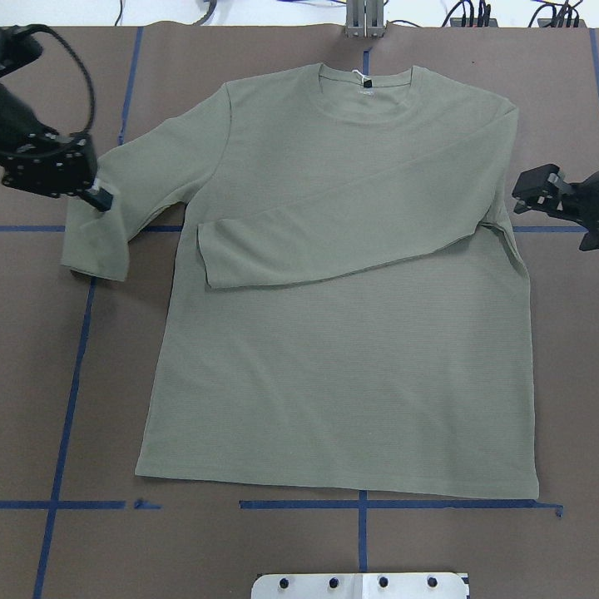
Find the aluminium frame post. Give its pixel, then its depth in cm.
(364, 18), 99.1 cm
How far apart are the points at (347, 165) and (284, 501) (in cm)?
51.5
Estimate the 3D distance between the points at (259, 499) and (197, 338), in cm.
24.1
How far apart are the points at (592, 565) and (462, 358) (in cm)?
30.7
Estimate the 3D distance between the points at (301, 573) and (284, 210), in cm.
51.2
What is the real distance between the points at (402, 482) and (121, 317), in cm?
46.5
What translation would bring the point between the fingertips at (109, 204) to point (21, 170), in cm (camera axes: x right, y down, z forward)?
-5.3, -2.1, -8.5
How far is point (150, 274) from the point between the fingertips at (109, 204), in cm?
18.8
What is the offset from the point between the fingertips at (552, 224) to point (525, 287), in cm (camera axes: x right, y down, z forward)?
1.4, 7.0, 18.3
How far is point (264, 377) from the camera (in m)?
0.807
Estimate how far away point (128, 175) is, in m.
0.926
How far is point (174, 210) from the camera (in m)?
0.901
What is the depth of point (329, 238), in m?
0.887
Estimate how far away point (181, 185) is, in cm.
90.3
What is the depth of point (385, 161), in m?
0.938
